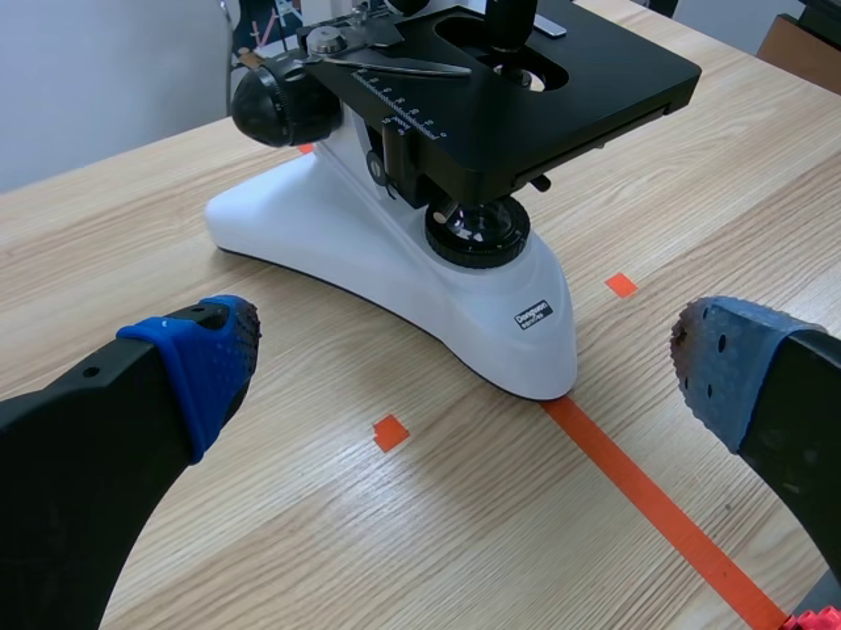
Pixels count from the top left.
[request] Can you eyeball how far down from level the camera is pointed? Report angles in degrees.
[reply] Approximately 52°.
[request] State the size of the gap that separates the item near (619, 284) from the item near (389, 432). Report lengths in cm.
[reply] Approximately 20.0 cm.
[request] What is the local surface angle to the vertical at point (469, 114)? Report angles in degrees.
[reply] Approximately 86°.
